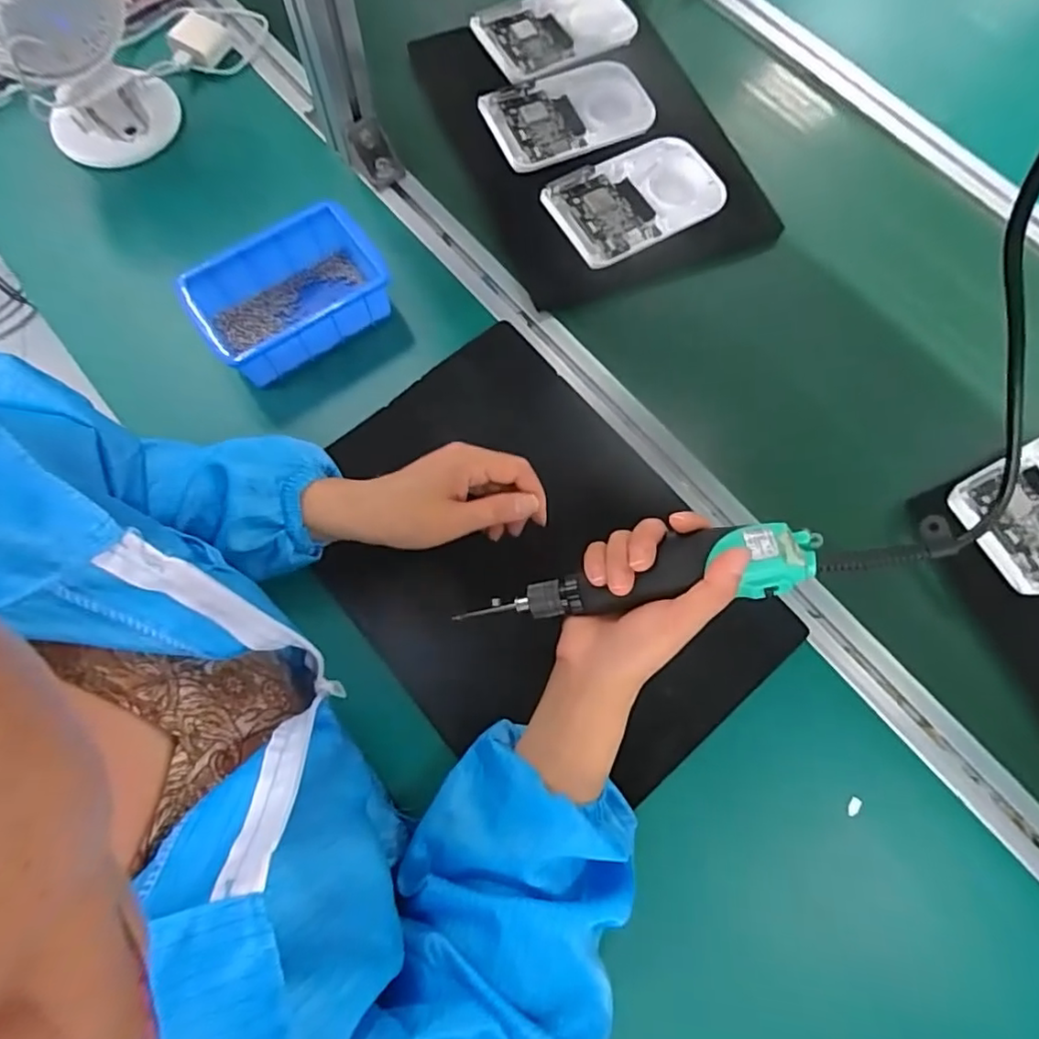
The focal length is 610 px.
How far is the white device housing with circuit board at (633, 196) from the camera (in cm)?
55.6
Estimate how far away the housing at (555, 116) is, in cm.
58.3
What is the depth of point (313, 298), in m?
0.479
